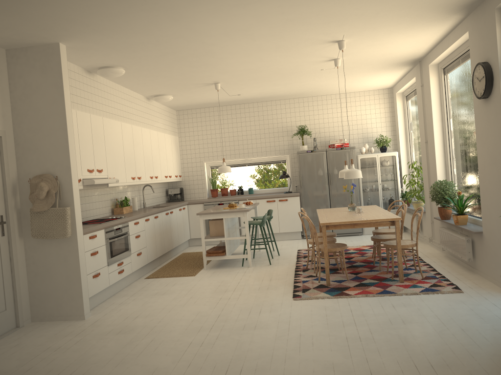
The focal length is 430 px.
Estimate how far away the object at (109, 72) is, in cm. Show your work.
Endpoints: (96, 71), (125, 72)
True size ≈ 37.3 cm
Apparent size = √((125 - 96)² + (72 - 71)²) = 29 px
Depth = focal length · true size / apparent size = 430 · 37.3 / 29 = 553.1 cm
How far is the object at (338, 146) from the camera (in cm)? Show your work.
Endpoints: (328, 146), (349, 145)
True size ≈ 42.0 cm
Apparent size = √((349 - 328)² + (146 - 145)²) = 21 px
Depth = focal length · true size / apparent size = 430 · 42.0 / 21 = 860.0 cm
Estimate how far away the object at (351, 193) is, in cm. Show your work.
Endpoints: (351, 183), (354, 210)
True size ≈ 37.5 cm
Apparent size = √((354 - 351)² + (210 - 183)²) = 27 px
Depth = focal length · true size / apparent size = 430 · 37.5 / 27 = 597.2 cm
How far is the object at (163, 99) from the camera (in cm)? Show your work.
Endpoints: (152, 99), (173, 97)
True size ≈ 36.3 cm
Apparent size = √((173 - 152)² + (99 - 97)²) = 21 px
Depth = focal length · true size / apparent size = 430 · 36.3 / 21 = 743.3 cm
